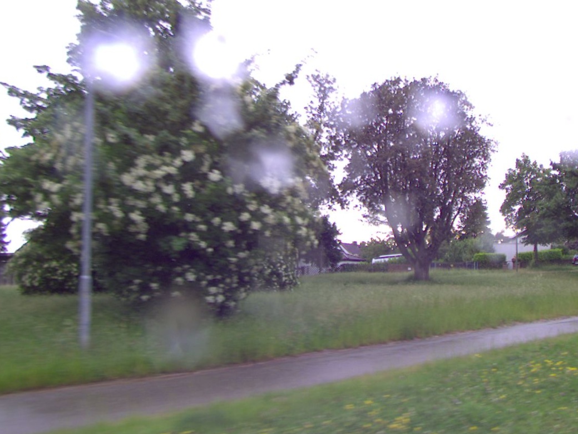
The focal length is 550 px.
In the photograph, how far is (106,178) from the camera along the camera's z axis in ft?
27.9

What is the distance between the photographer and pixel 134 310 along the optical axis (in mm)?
10154

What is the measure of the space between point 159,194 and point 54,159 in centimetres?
241

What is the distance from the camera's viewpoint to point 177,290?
32.1ft

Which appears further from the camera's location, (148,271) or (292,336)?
(148,271)

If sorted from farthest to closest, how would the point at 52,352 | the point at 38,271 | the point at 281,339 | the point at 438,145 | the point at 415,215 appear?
1. the point at 415,215
2. the point at 438,145
3. the point at 38,271
4. the point at 281,339
5. the point at 52,352

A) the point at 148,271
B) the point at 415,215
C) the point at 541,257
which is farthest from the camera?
the point at 541,257

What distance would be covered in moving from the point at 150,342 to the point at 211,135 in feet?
14.4

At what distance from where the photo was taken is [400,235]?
103ft

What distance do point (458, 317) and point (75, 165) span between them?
7584 mm

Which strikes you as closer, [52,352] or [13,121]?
[52,352]

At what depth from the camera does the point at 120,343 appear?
25.4 ft

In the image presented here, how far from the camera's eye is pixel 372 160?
94.9 feet

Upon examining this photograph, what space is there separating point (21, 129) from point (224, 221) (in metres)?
9.15

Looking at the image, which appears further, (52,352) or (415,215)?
(415,215)

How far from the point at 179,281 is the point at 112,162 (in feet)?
7.28

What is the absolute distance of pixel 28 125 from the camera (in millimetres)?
15151

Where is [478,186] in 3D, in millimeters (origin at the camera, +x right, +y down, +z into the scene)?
(11154, -1727, 31770)

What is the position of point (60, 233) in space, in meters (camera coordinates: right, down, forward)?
(-5.30, 0.40, 13.46)

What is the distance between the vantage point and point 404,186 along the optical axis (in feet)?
97.1

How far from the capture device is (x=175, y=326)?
326 inches

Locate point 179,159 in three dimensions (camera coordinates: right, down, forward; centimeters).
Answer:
(-179, -90, 945)

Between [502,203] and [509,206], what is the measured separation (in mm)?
1276
